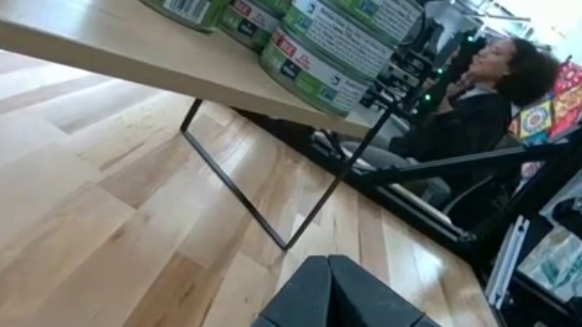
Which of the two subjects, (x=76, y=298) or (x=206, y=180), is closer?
(x=76, y=298)

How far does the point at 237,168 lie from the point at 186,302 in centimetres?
25.3

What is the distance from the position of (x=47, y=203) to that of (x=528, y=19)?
4.393 m

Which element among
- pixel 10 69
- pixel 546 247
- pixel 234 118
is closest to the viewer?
pixel 10 69

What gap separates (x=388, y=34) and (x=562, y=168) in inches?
20.48

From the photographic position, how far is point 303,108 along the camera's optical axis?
1.055ft

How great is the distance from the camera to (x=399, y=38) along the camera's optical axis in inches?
13.48

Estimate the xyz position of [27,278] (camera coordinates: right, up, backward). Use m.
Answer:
(-0.152, -0.066, -0.265)

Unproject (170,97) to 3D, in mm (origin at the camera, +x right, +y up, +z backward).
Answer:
(-157, 85, -621)

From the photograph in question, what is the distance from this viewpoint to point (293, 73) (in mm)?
333

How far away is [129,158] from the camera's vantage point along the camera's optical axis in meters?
0.438

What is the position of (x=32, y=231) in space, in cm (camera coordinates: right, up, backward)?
(-16.5, -4.3, -29.7)

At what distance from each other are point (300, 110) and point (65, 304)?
0.616ft

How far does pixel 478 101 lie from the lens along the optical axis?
1.922m

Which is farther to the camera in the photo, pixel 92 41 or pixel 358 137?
pixel 358 137

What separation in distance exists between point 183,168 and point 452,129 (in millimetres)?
1626

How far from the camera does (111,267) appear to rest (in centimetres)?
31.1

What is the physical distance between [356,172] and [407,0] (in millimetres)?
453

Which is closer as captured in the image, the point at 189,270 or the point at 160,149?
the point at 189,270

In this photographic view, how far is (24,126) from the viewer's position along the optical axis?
385 millimetres

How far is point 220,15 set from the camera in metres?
0.340

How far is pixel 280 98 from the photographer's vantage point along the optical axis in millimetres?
308

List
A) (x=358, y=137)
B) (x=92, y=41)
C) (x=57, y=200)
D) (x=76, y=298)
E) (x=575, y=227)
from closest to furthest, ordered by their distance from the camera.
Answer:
(x=92, y=41), (x=76, y=298), (x=57, y=200), (x=358, y=137), (x=575, y=227)
